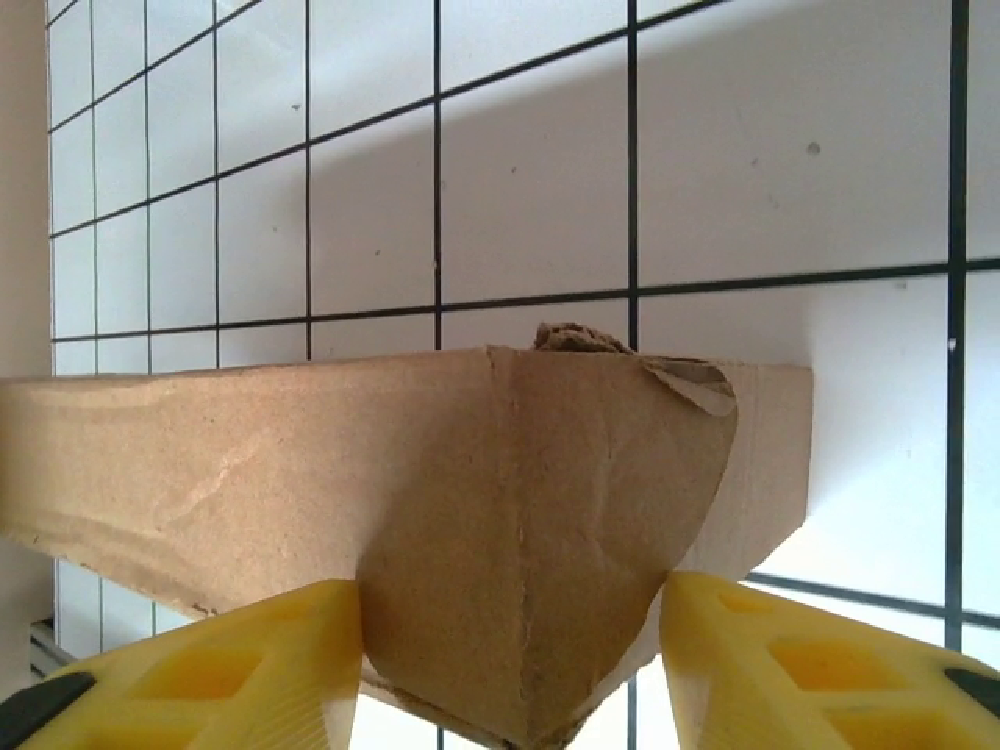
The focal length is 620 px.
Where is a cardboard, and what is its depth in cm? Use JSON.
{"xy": [511, 499], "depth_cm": 7.3}
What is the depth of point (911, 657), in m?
0.065
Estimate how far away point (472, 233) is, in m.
0.280
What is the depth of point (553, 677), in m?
0.077
